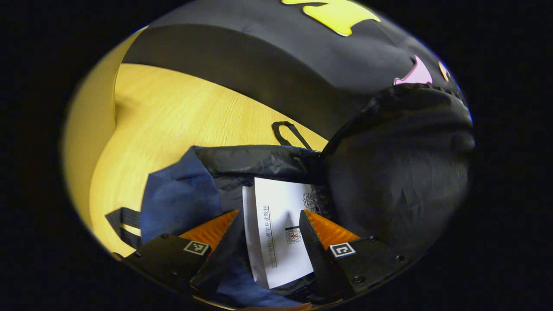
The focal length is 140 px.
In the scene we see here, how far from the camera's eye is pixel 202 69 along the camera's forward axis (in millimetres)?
243

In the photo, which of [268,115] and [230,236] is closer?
[230,236]

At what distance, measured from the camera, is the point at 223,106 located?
0.267 metres

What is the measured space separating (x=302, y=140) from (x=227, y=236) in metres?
0.342

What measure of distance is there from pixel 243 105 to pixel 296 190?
262 millimetres

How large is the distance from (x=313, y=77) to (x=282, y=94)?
0.102 meters

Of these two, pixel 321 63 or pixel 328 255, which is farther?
pixel 321 63

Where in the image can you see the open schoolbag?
[389, 172]

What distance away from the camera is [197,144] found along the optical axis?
18.2 centimetres

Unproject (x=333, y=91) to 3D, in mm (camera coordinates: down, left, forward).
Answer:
(-211, -164, 322)

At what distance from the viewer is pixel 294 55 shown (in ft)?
0.783

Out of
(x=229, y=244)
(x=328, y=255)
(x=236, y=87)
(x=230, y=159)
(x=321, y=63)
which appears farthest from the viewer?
(x=236, y=87)

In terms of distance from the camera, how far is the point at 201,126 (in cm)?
20.3

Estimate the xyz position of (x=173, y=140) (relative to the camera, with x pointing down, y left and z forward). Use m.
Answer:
(-0.027, 0.148, 0.157)

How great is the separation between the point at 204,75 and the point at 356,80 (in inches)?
16.48

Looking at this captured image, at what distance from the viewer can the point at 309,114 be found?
0.403 meters

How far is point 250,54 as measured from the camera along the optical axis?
0.232 m

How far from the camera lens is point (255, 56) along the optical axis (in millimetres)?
237
